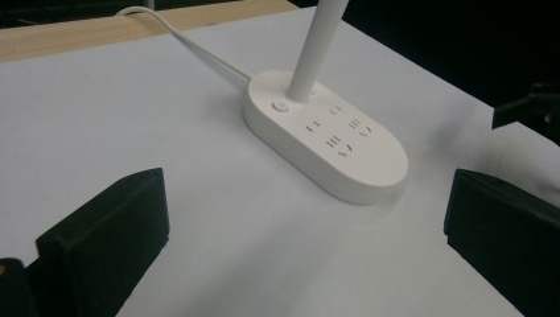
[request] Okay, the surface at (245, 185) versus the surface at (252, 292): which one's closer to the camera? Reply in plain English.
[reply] The surface at (252, 292) is nearer the lens.
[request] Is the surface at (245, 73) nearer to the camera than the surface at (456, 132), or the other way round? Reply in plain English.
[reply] The surface at (245, 73).
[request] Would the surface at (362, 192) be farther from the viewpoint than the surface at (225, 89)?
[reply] nope
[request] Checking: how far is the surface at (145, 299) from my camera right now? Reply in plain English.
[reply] The surface at (145, 299) sits about 17.0 centimeters away.
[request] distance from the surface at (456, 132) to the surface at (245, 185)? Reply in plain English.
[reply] Around 32.4 centimeters, point to point.
